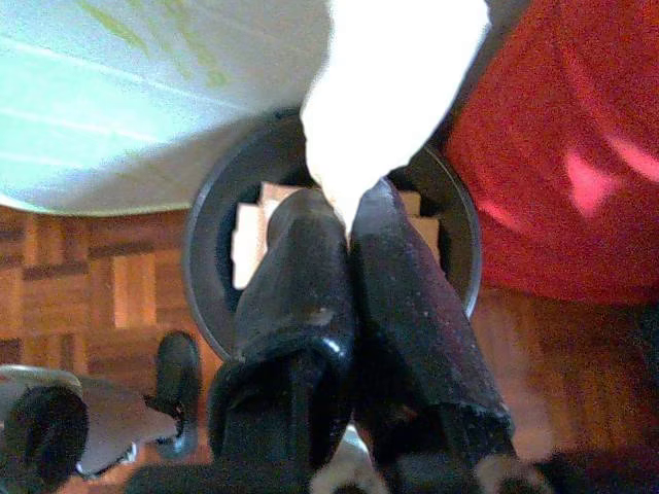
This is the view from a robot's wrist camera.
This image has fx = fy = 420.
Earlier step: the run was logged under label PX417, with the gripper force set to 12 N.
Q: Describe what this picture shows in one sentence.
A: Two dark gripper jaws hold something bright white above a round black container with light brown pieces inside, on a wooden parquet floor between a pale surface and something red.
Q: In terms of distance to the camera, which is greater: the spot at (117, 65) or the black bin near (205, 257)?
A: The black bin near (205, 257).
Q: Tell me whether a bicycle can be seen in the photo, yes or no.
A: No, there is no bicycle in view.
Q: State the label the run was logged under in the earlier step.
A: PX417
